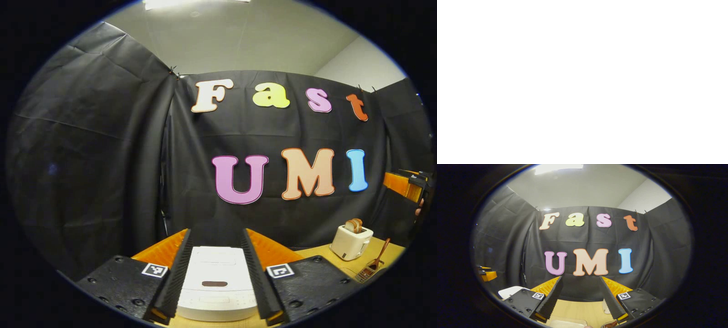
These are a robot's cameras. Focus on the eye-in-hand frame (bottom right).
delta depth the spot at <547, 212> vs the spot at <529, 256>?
9.5 inches
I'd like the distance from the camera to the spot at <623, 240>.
31.2 inches
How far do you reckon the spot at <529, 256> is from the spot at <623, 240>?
45.4 inches
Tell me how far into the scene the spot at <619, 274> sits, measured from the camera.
28.4 inches
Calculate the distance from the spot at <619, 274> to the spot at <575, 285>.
21.0 inches
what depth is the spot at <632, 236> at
30.5 inches
